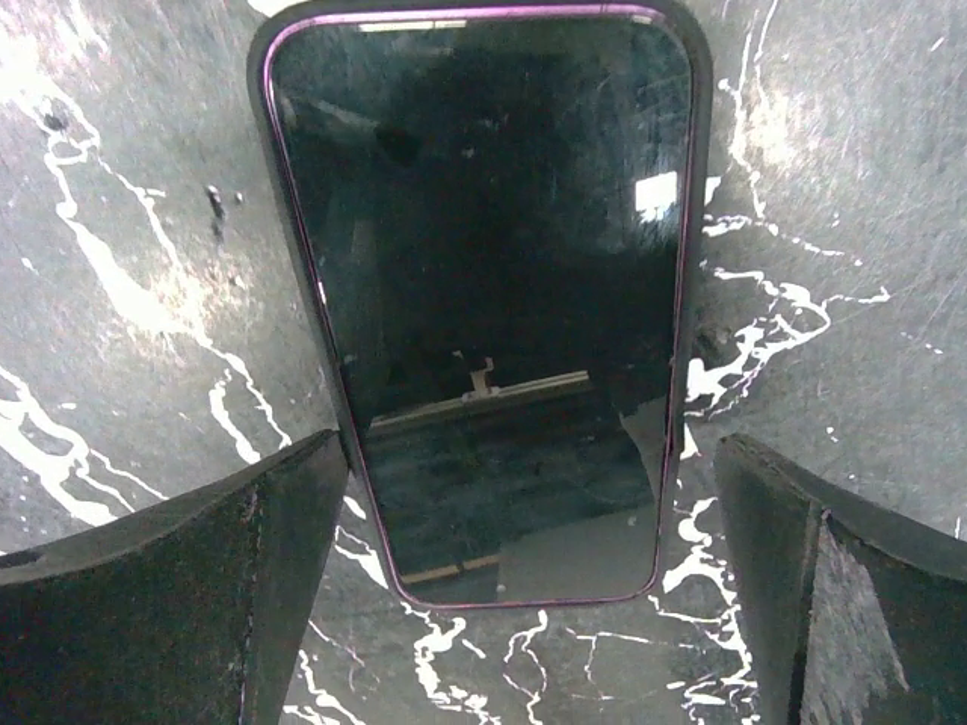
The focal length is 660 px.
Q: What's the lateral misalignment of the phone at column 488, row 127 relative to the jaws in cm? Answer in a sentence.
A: The off-center distance of the phone from the gripper centerline is 0.4 cm to the left.
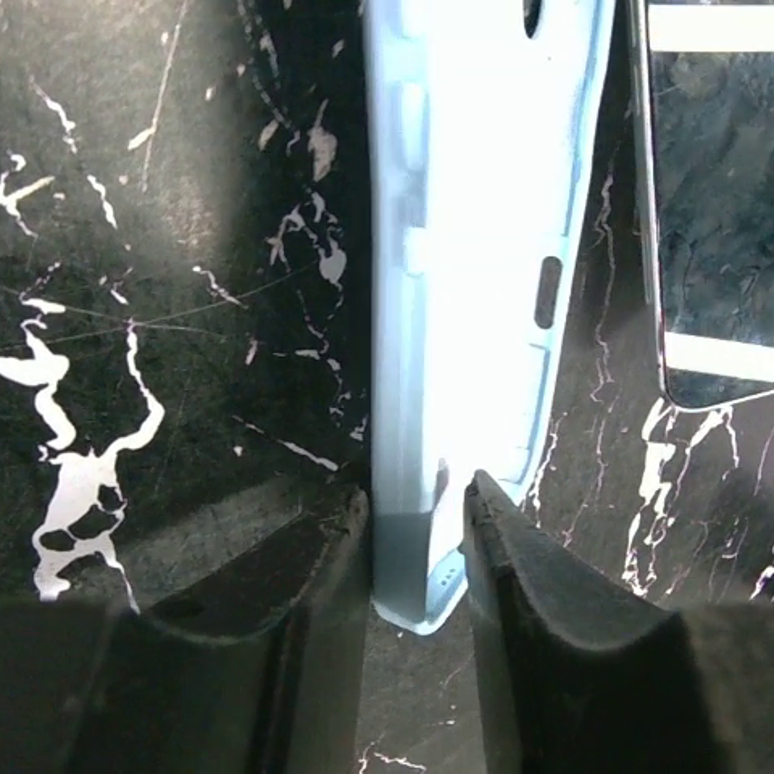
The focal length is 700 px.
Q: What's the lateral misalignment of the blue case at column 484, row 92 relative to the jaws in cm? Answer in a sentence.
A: The off-center distance of the blue case from the gripper centerline is 1.2 cm to the right.
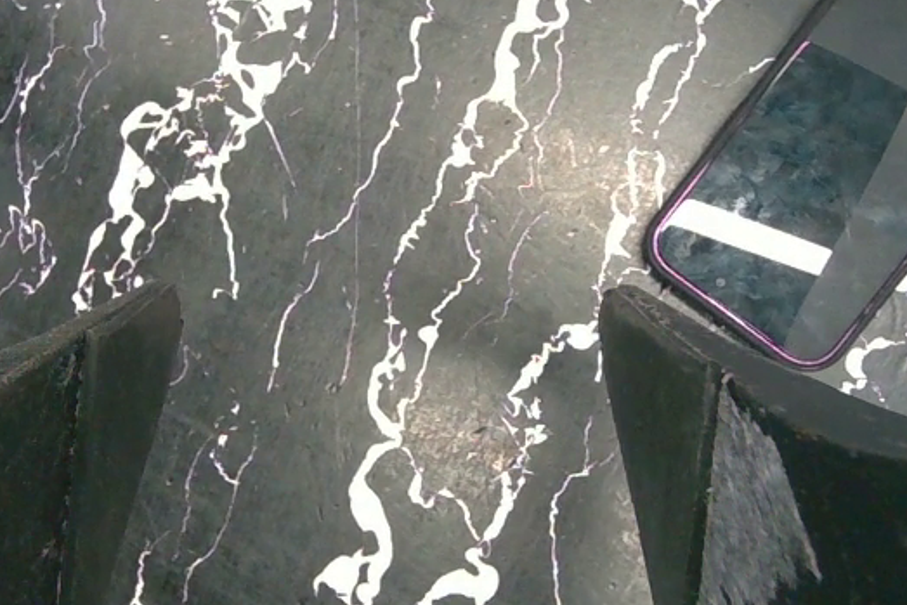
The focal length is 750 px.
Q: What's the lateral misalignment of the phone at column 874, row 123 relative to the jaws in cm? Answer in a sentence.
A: The off-center distance of the phone at column 874, row 123 from the gripper centerline is 16.0 cm to the right.
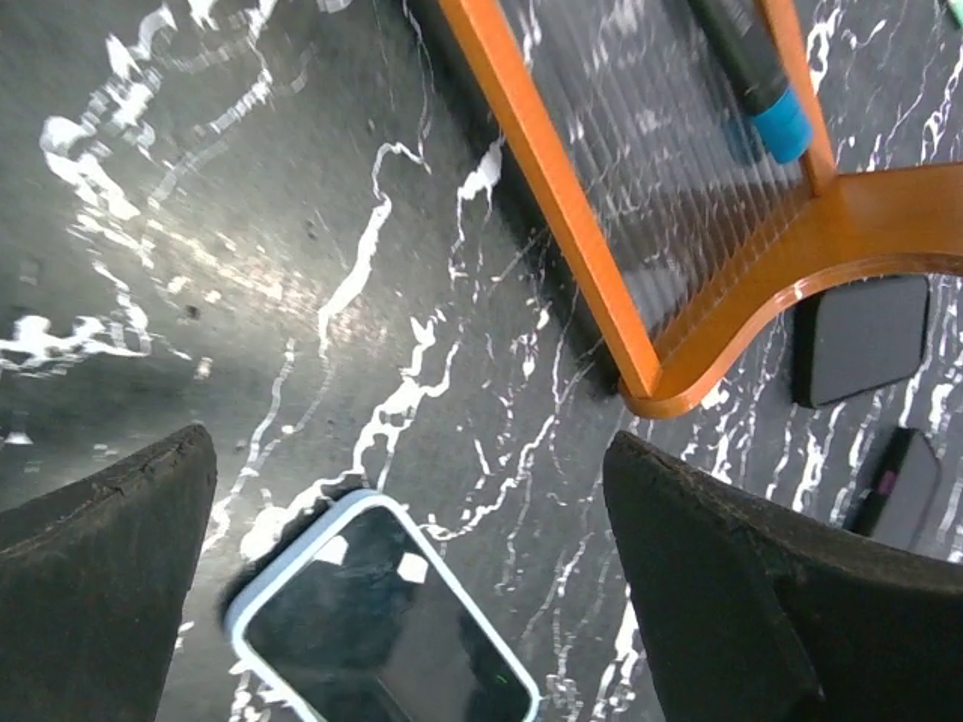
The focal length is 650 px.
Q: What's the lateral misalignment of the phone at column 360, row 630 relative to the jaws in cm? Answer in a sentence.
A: The off-center distance of the phone at column 360, row 630 from the gripper centerline is 1.9 cm to the left.
